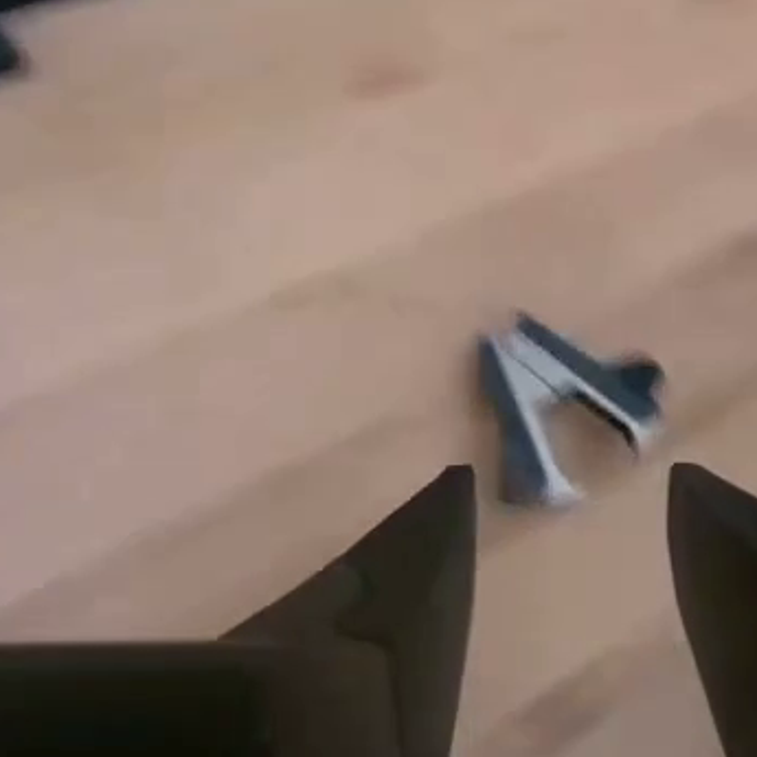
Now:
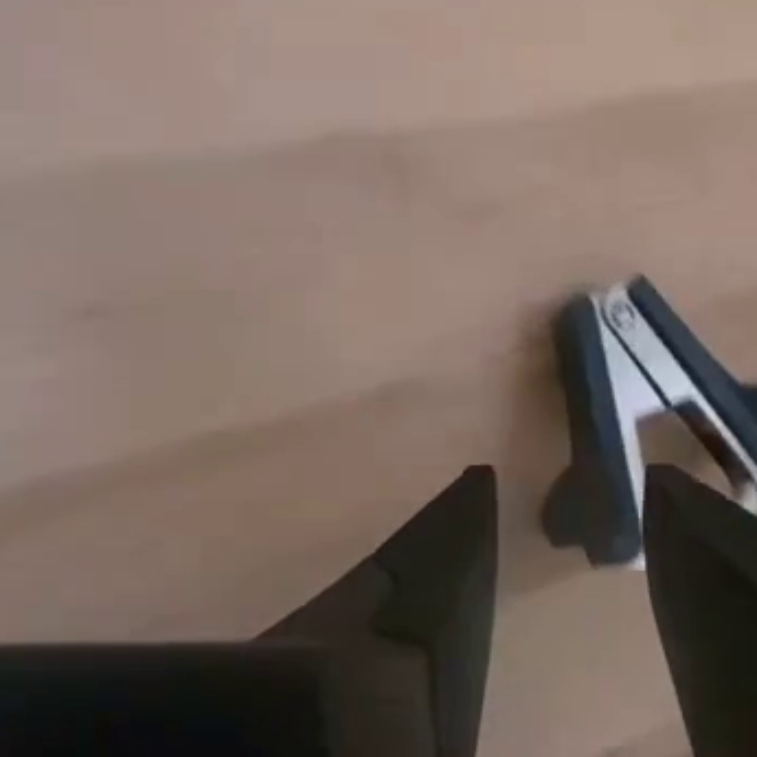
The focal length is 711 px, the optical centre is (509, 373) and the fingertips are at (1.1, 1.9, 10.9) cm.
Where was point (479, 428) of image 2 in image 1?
[438, 443]
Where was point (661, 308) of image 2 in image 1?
[541, 329]
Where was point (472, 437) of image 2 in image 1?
[435, 450]
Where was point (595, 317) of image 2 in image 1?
[495, 349]
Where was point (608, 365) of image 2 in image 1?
[510, 378]
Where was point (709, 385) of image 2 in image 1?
[586, 372]
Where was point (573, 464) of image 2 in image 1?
[507, 450]
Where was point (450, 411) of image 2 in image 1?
[414, 435]
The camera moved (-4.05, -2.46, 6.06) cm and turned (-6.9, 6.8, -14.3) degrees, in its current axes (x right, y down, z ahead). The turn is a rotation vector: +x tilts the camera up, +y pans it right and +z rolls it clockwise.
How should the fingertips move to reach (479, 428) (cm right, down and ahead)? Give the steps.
Same point in image 1: (438, 443)
Lens distortion: small
With the camera's turn undone = (438, 443) rotated by (6.9, -6.8, 14.3) degrees = (348, 328)
Disparity in x = 348 - 479 = -131 px
Pixels from centre = 348 - 509 = -161 px
Depth = (focal length × move right - pixels from centre × move ahead) / disparity = (711 × (-4.05) - (-161) × 6.06) / (-131) = (-2879.55 - (-975.66)) / (-131) = -1903.89 / (-131) = 14.5 cm
Right of the camera = (x - centre x) × depth / focal length = (479 - 509) × 14.5 / 711 = -0.6 cm
Down from the camera = (y - centre y) × depth / focal length = (428 - 373) × 14.5 / 711 = 1.1 cm
Offset = (right, down, depth) - fingertips = (-0.6, 1.1, 14.5) - (1.1, 1.9, 10.9) = (-1.7, -0.8, 3.6) cm
Between the fingers? no
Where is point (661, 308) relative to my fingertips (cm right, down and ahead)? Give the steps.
Same point in image 1: (541, 329)
Lens distortion: small
With the camera's turn undone = (541, 329) rotated by (6.9, -6.8, 14.3) degrees = (478, 242)
Disparity in x = 478 - 661 = -183 px
Pixels from centre = 478 - 509 = -31 px
Depth = (focal length × move right - pixels from centre × move ahead) / disparity = (711 × (-4.05) - (-31) × 6.06) / (-183) = (-2879.55 - (-187.86)) / (-183) = -2691.69 / (-183) = 14.7 cm
Right of the camera = (x - centre x) × depth / focal length = (661 - 509) × 14.7 / 711 = 3.1 cm
Down from the camera = (y - centre y) × depth / focal length = (308 - 373) × 14.7 / 711 = -1.3 cm
Offset = (right, down, depth) - fingertips = (3.1, -1.3, 14.7) - (1.1, 1.9, 10.9) = (2.0, -3.2, 3.8) cm
Between the fingers? no
